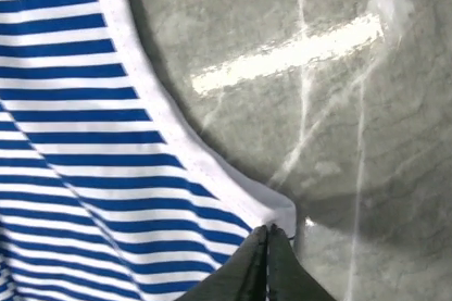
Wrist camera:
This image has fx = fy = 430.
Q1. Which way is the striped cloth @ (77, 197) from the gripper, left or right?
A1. Left

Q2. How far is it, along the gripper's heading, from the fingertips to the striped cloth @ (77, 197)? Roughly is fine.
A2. Approx. 4 cm

